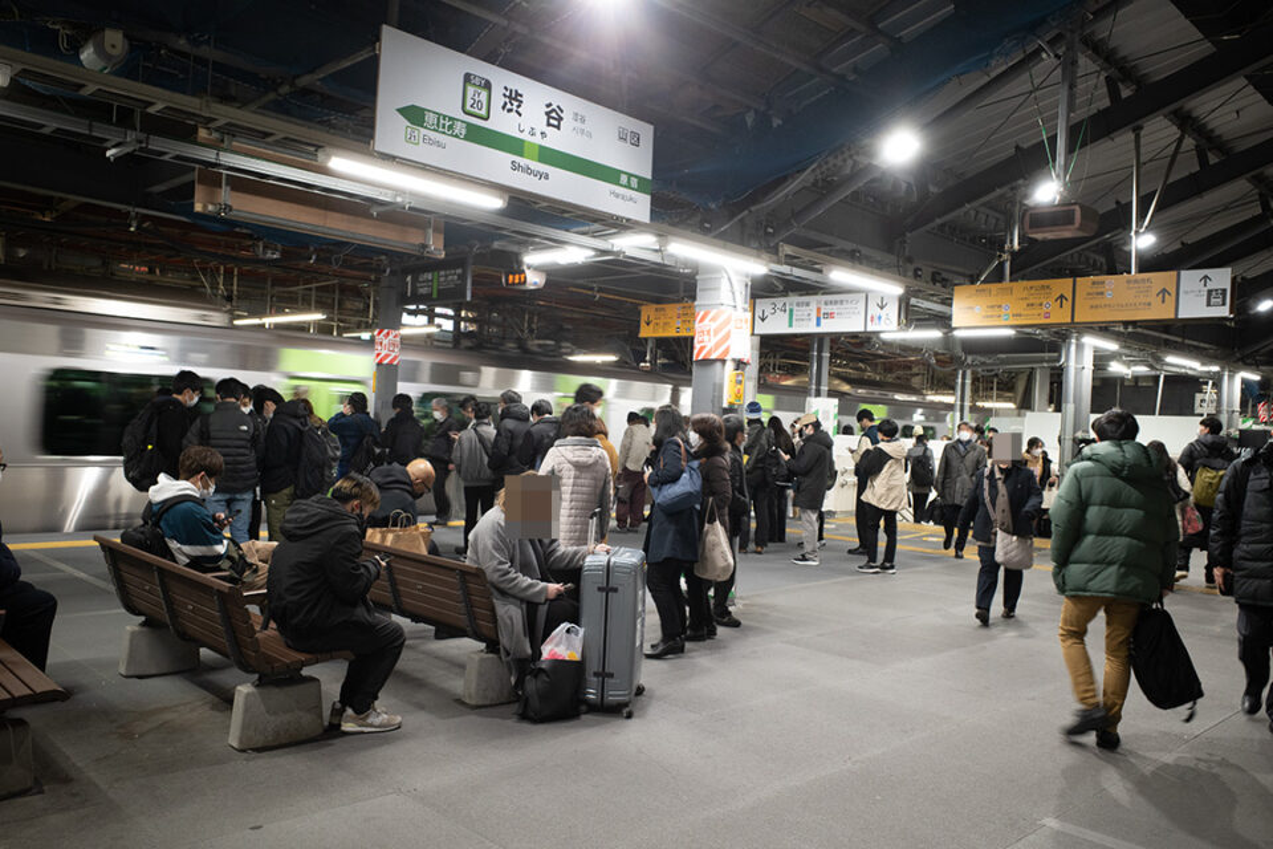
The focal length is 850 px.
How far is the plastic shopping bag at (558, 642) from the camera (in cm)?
450.4
